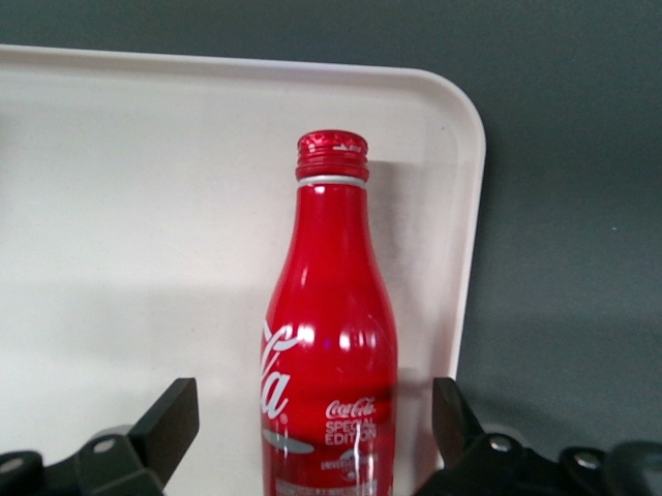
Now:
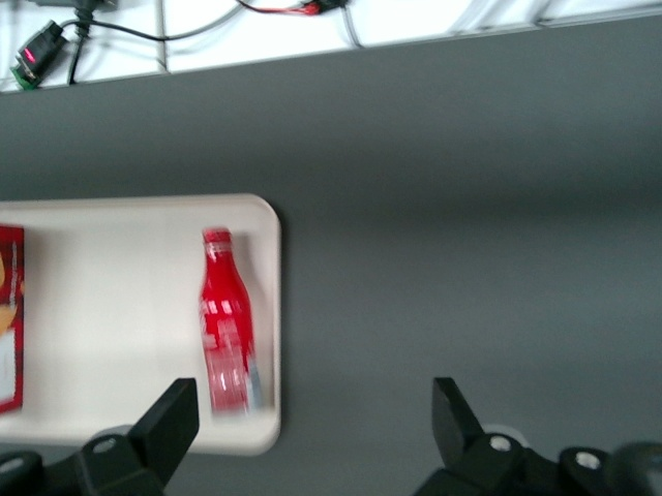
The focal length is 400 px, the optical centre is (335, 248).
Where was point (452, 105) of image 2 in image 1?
out of view
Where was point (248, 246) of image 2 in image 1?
[392, 195]
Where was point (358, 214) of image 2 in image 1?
out of view
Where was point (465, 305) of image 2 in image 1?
out of view
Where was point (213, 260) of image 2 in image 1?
[319, 216]
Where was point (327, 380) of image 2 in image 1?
out of view
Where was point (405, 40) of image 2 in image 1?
out of view
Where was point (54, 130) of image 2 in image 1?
out of view
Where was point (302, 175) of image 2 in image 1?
[551, 41]
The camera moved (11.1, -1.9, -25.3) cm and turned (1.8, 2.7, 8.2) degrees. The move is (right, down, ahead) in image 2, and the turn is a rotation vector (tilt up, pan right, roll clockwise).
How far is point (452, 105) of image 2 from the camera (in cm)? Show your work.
In image 1: out of view, so can't triangulate
Depth ≈ 42.6 cm
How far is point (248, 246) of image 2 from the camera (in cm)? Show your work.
In image 1: (392, 195)
Lens distortion: small
Corrected for the turn = (392, 195) rotated by (-1.8, -2.7, -8.2) degrees = (366, 202)
Disparity in x = 366 − 248 = 118 px
Pixels from centre = 366 − 335 = 31 px
Depth = (focal length × move right − pixels from centre × move ahead) ÷ disparity = (400 × 11.1 − 31 × (-25.3)) ÷ 118 = (4440 − (-784.3)) ÷ 118 = 5224.3 ÷ 118 = 44.3 cm
